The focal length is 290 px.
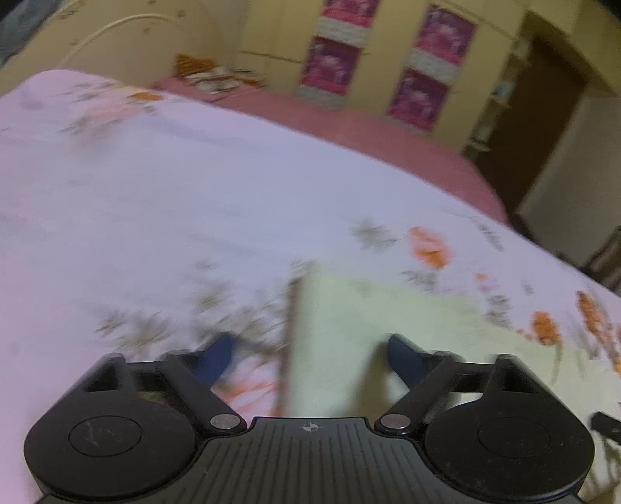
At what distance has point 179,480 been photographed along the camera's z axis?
0.131 feet

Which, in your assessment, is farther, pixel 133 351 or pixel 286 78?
pixel 286 78

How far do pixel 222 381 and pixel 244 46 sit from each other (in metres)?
2.548

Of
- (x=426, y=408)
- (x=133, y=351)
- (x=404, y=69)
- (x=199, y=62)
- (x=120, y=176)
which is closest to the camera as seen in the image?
(x=426, y=408)

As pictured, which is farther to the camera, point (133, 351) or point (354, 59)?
point (354, 59)

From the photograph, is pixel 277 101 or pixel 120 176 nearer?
pixel 120 176

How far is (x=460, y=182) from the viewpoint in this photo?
4.104 ft

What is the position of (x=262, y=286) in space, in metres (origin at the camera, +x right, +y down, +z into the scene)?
(-0.027, 0.009, 0.165)

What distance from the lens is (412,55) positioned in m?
1.635

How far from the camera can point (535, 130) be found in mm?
2019

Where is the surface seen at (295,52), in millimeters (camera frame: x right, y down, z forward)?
(-116, -1714, 1787)

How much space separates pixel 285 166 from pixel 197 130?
4.27 inches

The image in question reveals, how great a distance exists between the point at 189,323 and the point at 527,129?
3.309 m

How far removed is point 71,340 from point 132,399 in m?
0.084

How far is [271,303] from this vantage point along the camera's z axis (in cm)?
15.8

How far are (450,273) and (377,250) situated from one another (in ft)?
0.234

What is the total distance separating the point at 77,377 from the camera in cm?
9.5

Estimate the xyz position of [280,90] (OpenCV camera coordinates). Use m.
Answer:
(-0.246, -1.481, 2.040)

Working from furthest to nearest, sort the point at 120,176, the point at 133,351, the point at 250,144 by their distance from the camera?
the point at 250,144 > the point at 120,176 > the point at 133,351

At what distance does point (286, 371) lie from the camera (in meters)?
0.133

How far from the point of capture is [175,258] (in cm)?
15.9

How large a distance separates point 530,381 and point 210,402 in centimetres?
9.9

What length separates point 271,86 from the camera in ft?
6.619
